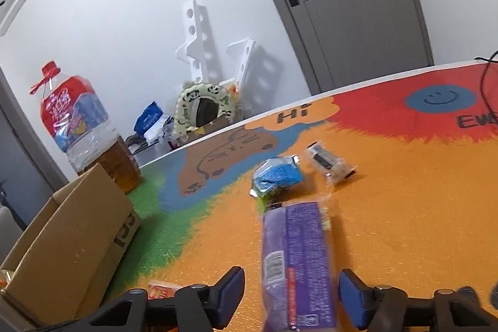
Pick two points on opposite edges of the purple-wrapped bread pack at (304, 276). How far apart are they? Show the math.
Actual size ≈ 3.7 cm
Edges: (261, 279), (331, 275)
Apparent size = √((331 − 261)² + (279 − 275)²) = 70 px
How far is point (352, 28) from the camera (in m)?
1.504
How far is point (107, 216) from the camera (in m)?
0.280
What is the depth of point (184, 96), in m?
1.471
